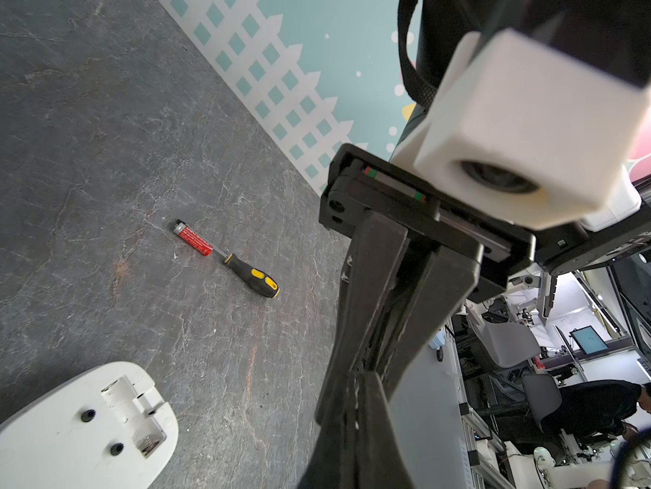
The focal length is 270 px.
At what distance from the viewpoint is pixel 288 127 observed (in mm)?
670

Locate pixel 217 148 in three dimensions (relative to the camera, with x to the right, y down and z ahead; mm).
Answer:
(-180, -153, 480)

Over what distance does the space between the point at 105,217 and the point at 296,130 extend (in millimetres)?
459

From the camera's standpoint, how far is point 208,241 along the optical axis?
0.388 meters

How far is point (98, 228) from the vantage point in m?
0.298

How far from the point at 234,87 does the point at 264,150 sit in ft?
0.602

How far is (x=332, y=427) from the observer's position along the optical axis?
0.237 feet

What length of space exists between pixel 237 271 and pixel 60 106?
24.9 cm

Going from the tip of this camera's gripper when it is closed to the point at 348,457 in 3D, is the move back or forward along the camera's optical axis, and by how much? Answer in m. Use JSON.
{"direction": "back", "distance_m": 0.030}

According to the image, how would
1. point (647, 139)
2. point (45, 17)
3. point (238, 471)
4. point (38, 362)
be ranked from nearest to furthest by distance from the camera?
point (38, 362) → point (238, 471) → point (45, 17) → point (647, 139)

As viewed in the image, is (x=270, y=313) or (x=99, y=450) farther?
(x=270, y=313)

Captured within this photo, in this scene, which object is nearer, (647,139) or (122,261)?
(122,261)

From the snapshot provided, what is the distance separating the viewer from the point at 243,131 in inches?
22.15

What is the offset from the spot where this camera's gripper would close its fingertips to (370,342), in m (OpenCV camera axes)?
(0.010, -0.007, 0.025)

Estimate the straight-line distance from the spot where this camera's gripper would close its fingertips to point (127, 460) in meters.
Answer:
0.210

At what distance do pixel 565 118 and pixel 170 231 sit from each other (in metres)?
0.385

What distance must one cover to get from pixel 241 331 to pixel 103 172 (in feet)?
0.745

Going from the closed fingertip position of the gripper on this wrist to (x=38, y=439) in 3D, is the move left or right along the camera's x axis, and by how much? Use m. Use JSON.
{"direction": "left", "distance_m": 0.184}

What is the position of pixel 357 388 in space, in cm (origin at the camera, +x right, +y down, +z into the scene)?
(1.0, 4.1, 8.5)

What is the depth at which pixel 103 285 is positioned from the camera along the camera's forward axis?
0.281 metres

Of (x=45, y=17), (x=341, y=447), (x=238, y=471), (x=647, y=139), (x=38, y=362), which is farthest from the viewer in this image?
(x=647, y=139)

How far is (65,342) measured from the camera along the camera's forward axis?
0.245m

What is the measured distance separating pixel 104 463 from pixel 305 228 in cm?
42.5

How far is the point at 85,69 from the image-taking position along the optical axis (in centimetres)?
36.3

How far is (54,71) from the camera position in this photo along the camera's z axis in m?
0.335

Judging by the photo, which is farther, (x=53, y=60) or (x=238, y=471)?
(x=53, y=60)

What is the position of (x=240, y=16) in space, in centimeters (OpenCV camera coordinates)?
(-17.4, -44.4, 57.7)
